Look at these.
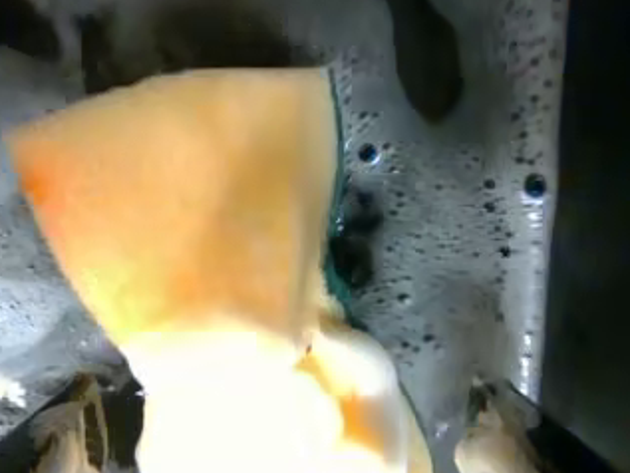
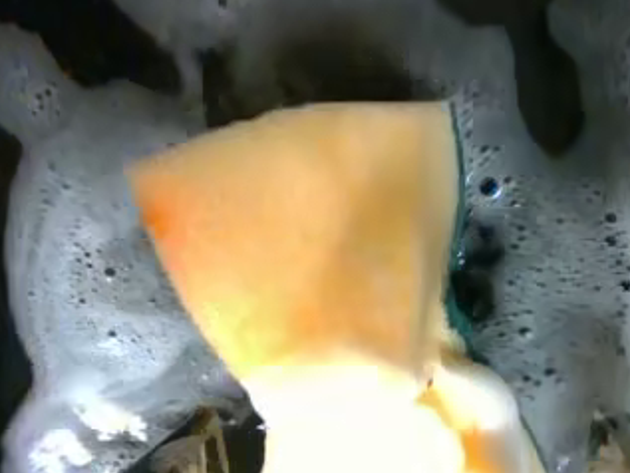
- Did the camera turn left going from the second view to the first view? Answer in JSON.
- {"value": "no"}
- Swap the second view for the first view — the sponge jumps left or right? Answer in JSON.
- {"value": "left"}
